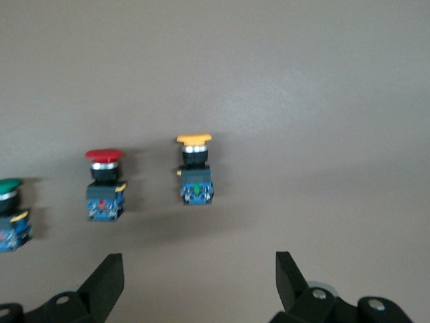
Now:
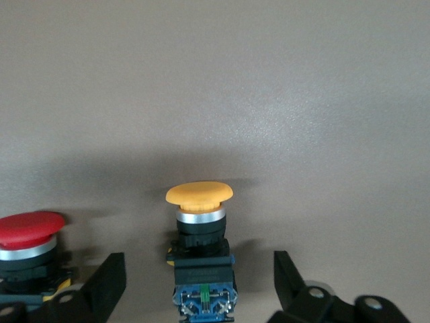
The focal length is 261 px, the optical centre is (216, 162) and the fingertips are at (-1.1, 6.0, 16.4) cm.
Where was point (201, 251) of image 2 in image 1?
[194, 166]
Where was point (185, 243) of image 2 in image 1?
[186, 162]
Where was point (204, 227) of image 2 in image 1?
[196, 154]
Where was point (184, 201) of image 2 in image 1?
[186, 140]
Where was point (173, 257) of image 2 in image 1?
[180, 169]
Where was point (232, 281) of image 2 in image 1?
[210, 182]
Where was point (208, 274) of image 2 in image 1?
[198, 178]
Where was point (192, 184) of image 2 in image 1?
[190, 133]
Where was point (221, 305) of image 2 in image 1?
[205, 195]
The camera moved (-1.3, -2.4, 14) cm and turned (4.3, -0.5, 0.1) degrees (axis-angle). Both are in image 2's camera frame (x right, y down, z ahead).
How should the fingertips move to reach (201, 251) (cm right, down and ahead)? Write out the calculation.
Match in image 1: (194, 166)
Lens distortion: small
Without the rotation = (194, 166) rotated by (-4.3, 0.5, -0.1) degrees = (196, 186)
Disparity in y = 186 − 251 = -65 px
Pixels from centre = 186 − 162 = 24 px
Depth = (focal length × move down − pixels from centre × move ahead) / disparity = (261 × (-2.4) − 24 × 14) / (-65) = (-626.4 − 336) / (-65) = -962.4 / (-65) = 14.8 cm
Right of the camera = (x − centre x) × depth / focal length = (201 − 216) × 14.8 / 261 = -0.9 cm
Down from the camera = (y − centre y) × depth / focal length = (251 − 162) × 14.8 / 261 = 5.0 cm
Offset = (right, down, depth) − fingertips = (-0.9, 5.0, 14.8) − (-1.1, 6.0, 16.4) = (0.2, -1.0, -1.6) cm
Would closing now pinch that exact spot? maybe
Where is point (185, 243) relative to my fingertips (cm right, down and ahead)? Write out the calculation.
Match in image 1: (186, 162)
Lens distortion: small
Without the rotation = (186, 162) rotated by (-4.3, 0.5, -0.1) degrees = (188, 182)
Disparity in y = 182 − 243 = -61 px
Pixels from centre = 182 − 162 = 20 px
Depth = (focal length × move down − pixels from centre × move ahead) / disparity = (261 × (-2.4) − 20 × 14) / (-61) = (-626.4 − 280) / (-61) = -906.4 / (-61) = 14.9 cm
Right of the camera = (x − centre x) × depth / focal length = (185 − 216) × 14.9 / 261 = -1.8 cm
Down from the camera = (y − centre y) × depth / focal length = (243 − 162) × 14.9 / 261 = 4.6 cm
Offset = (right, down, depth) − fingertips = (-1.8, 4.6, 14.9) − (-1.1, 6.0, 16.4) = (-0.7, -1.4, -1.5) cm
Would closing now pinch that exact spot? maybe
